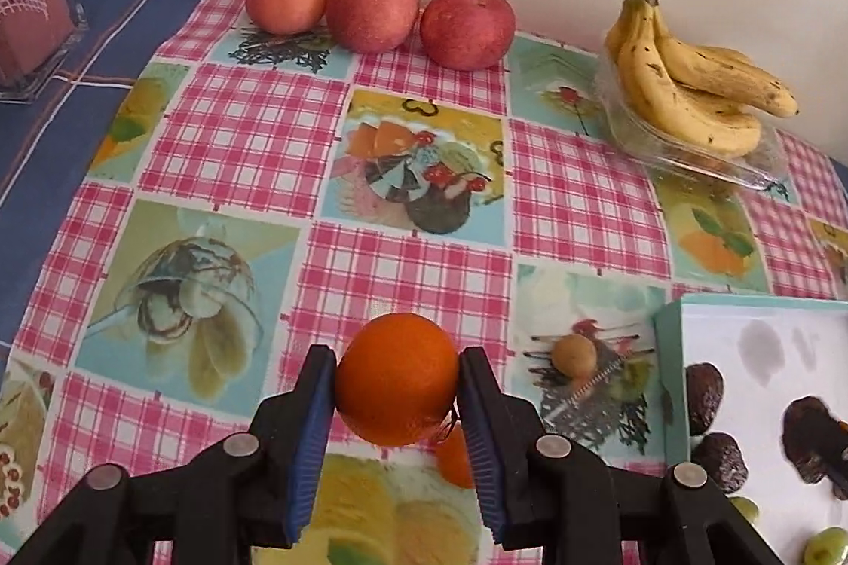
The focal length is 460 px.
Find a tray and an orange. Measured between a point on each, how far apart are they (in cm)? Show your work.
Tray: pixel (779, 349), depth ≈ 25.9 cm
Orange: pixel (397, 373), depth ≈ 10.4 cm
Difference in the image plane ≈ 30.7 cm
Depth difference = 25.9 − 10.4 = 15.5 cm
Distance = √(difference in the image plane² + depth difference²) = √(30.7² + 15.5²) = 34.4 cm
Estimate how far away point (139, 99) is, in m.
0.302
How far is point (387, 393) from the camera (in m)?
0.102
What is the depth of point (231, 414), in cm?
21.3
